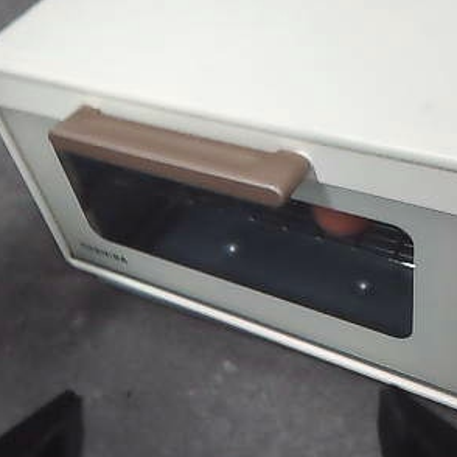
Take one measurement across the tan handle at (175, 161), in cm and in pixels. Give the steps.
Actual span ≈ 2.3 cm
Endpoints: (172, 179), (182, 134)
Span in pixels = √((182 − 172)² + (179 − 134)²) = 46 px
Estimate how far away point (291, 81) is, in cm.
32.9
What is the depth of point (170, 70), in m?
0.354
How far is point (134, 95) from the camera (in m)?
0.347
